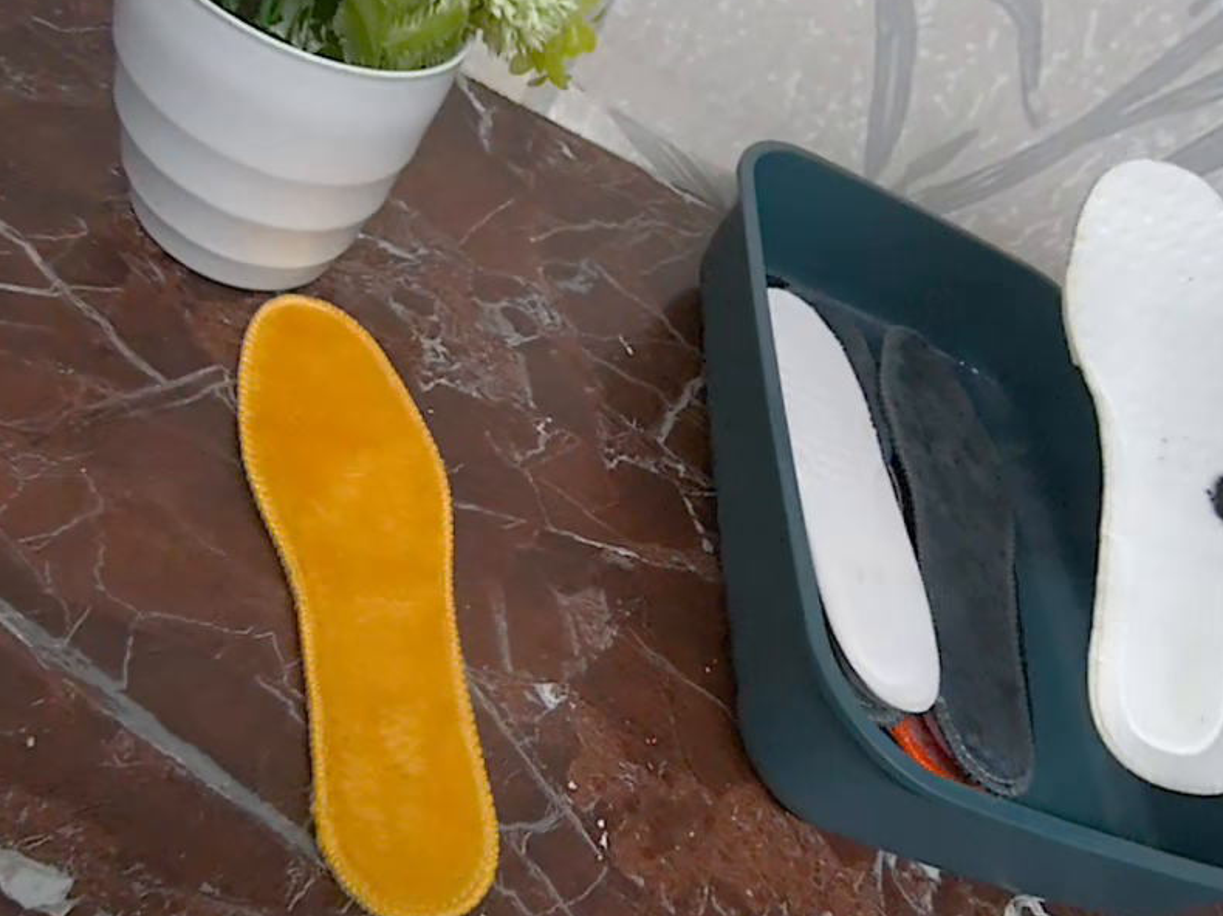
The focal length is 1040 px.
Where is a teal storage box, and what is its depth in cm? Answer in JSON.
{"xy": [1101, 842], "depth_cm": 35.4}
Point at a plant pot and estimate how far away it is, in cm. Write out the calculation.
Pixel: (276, 140)
Edges: (115, 73), (389, 188)
Size in pixels = √((389 - 115)² + (188 - 73)²) = 297 px
True size ≈ 10.1 cm
Distance from the camera = focal length · true size / size in pixels = 1040 · 10.1 / 297 = 35.4 cm
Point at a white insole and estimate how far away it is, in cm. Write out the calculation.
Pixel: (1174, 319)
Edges: (1165, 164), (1206, 792)
Size in pixels = √((1206 - 1165)² + (792 - 164)²) = 629 px
True size ≈ 22.6 cm
Distance from the camera = focal length · true size / size in pixels = 1040 · 22.6 / 629 = 37.4 cm
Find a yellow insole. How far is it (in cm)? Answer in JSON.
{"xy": [338, 449], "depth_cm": 39.4}
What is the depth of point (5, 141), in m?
0.415
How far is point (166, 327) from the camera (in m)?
0.399
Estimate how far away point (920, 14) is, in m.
0.583
